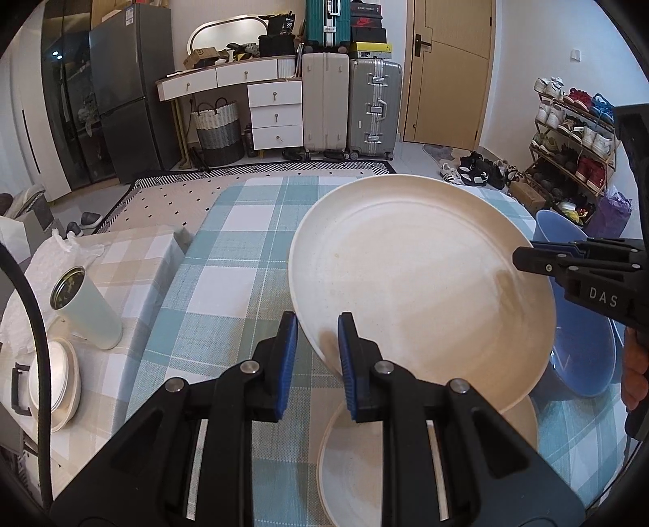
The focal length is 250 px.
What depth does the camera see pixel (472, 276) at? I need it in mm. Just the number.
197
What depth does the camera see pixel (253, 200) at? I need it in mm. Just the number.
529
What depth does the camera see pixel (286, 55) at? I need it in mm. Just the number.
1434
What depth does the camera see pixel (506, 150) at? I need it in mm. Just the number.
2020
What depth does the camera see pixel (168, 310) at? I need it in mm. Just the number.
313
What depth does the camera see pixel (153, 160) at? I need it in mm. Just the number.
1761
